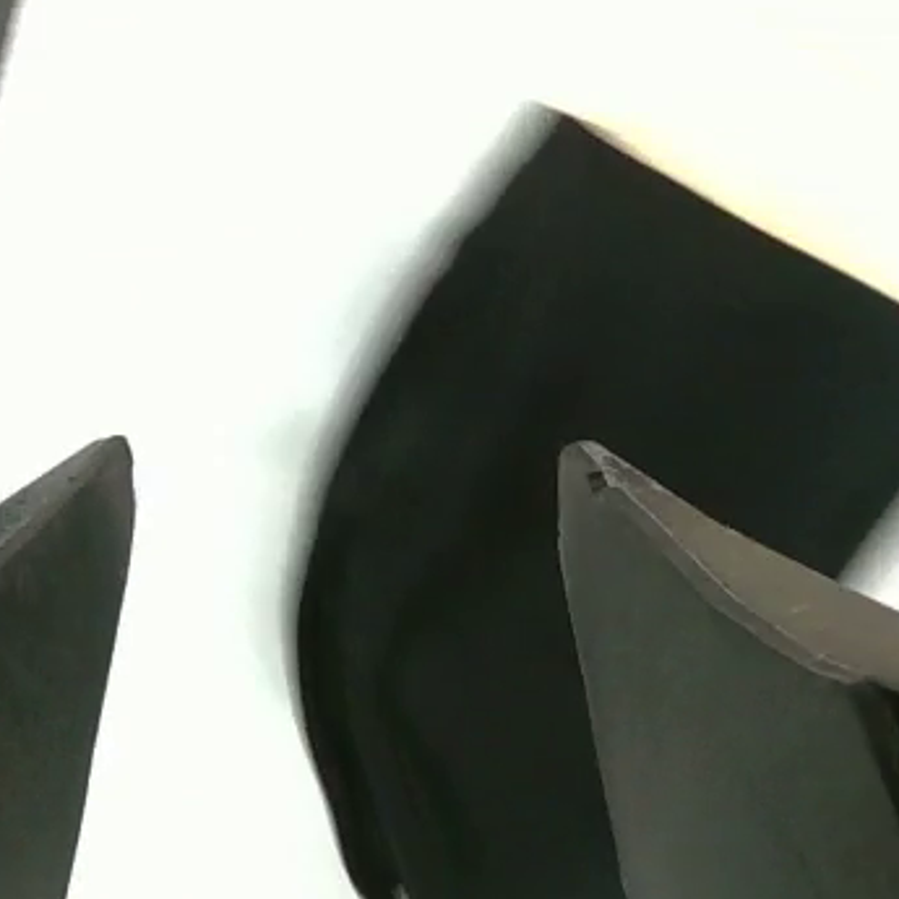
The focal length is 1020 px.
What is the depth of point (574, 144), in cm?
25.1
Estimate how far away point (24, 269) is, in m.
0.247
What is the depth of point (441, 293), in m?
0.252
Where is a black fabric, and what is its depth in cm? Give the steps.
Location: (613, 313)
Edge pixels: (357, 890), (766, 236)
Span in pixels = sqrt((766 - 357)^2 + (890 - 236)^2) = 771 px
Physical span: about 19.7 cm
Distance = focal length * physical span / span in pixels = 1020 * 19.7 / 771 = 26.1 cm
